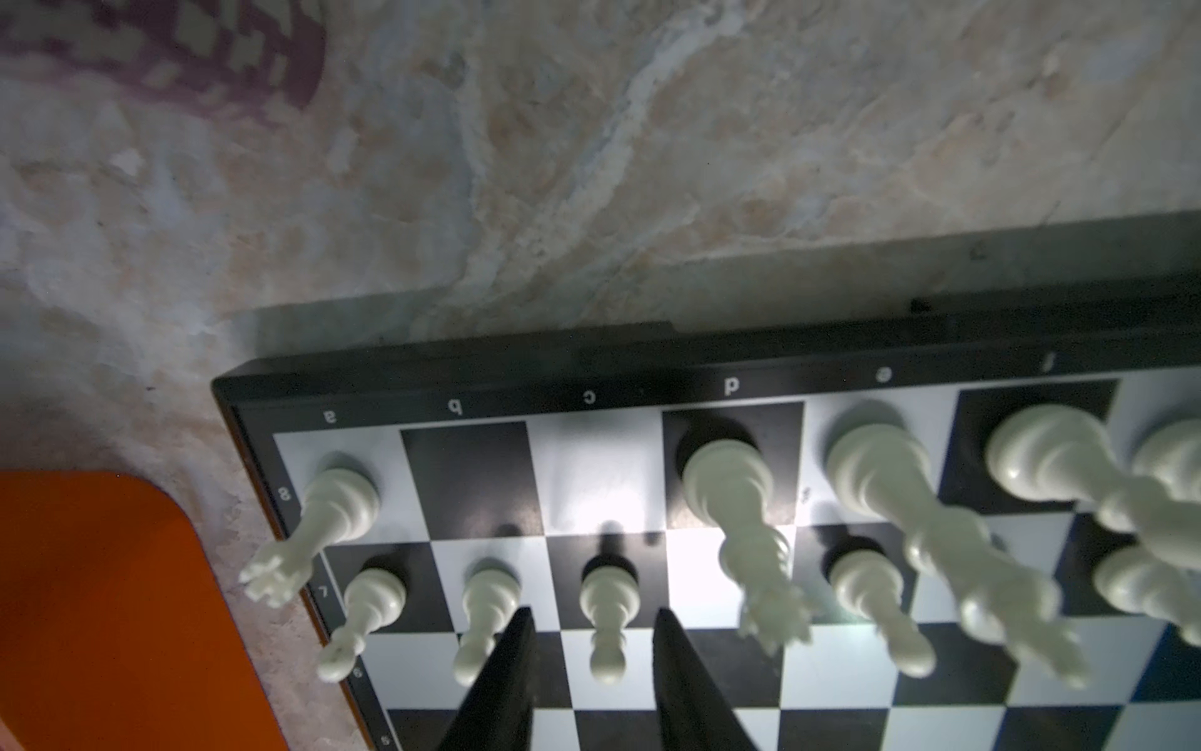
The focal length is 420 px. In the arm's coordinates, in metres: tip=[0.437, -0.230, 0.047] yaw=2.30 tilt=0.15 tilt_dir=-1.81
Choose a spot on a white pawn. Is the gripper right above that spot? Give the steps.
White pawn: pixel (608, 586)
Where the gripper would land: (593, 575)
Error right in the image ≈ 0.004 m
Error up in the image ≈ -0.003 m
Image right, in the arm's axes = (cos(yaw), sin(yaw)) = (cos(2.30), sin(2.30)) = (-0.666, 0.746)
Image up, in the arm's axes = (-sin(yaw), cos(yaw)) = (-0.746, -0.666)
Move = error right × image right + error up × image up = 0.004 × (-0.666, 0.746) + (-0.003) × (-0.746, -0.666) = (0.000, 0.005) m
New position = tip + move = (0.437, -0.230) + (0.000, 0.005) = (0.437, -0.225) m
Distance to move = √(0.000² + 0.005²) = 0.005 m
Lined up (within 0.02 m)? 0.005 < 0.02, so yes
